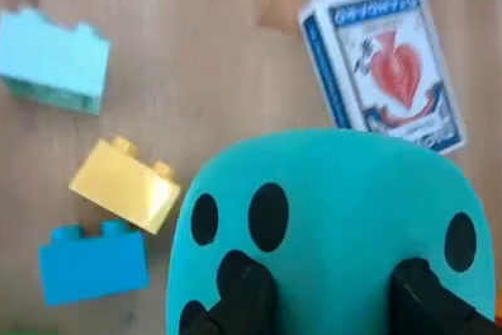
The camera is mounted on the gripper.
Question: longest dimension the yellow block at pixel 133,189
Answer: 0.031 metres

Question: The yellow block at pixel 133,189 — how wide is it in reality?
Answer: 0.019 metres

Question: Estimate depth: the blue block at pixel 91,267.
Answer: 0.135 metres

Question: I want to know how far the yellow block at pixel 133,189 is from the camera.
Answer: 0.140 metres

